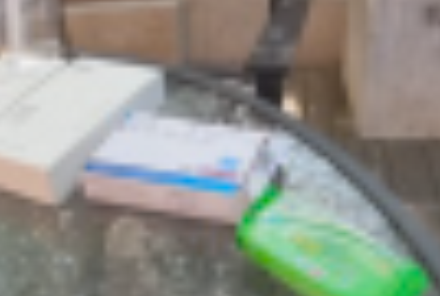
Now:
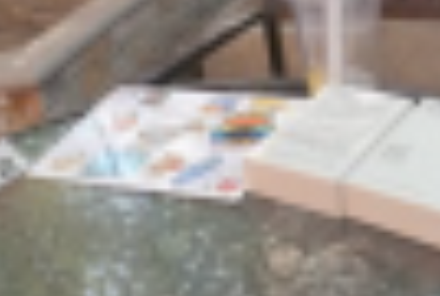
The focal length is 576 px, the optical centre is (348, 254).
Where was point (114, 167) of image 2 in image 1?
out of view
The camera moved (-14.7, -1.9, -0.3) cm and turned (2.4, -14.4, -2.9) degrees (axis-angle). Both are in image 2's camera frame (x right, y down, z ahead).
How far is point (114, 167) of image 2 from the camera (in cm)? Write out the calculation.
Match in image 1: out of view, so can't triangulate
Depth by eye ~ 42.0 cm
